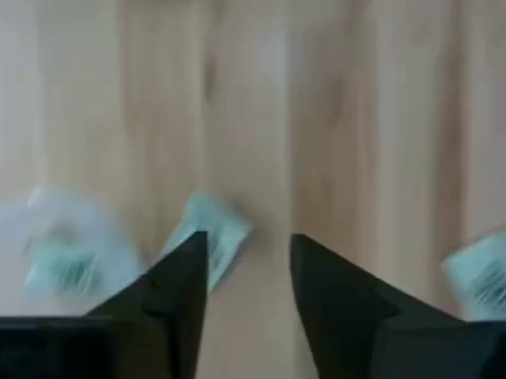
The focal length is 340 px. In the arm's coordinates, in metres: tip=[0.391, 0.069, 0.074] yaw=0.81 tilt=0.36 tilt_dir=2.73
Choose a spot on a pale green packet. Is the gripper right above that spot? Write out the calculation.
Pale green packet: pixel (488, 272)
Going straight down, the gripper lands at: (260, 223)
Gap right in the picture ≈ 0.124 m
Gap up in the picture ≈ -0.026 m
Picture right, in the arm's axes = (cos(yaw), sin(yaw)) = (cos(0.81), sin(0.81)) = (0.689, 0.724)
Picture up, in the arm's axes = (-sin(yaw), cos(yaw)) = (-0.724, 0.689)
Move = gap right * picture right + gap up * picture up = 0.124 * (0.689, 0.724) + (-0.026) * (-0.724, 0.689) = (0.104, 0.072) m
New position = tip + move = (0.391, 0.069) + (0.104, 0.072) = (0.495, 0.141) m
Distance to move = sqrt(0.104^2 + 0.072^2) = 0.126 m
Lined up (within 0.02 m)? 0.126 >= 0.02, so no
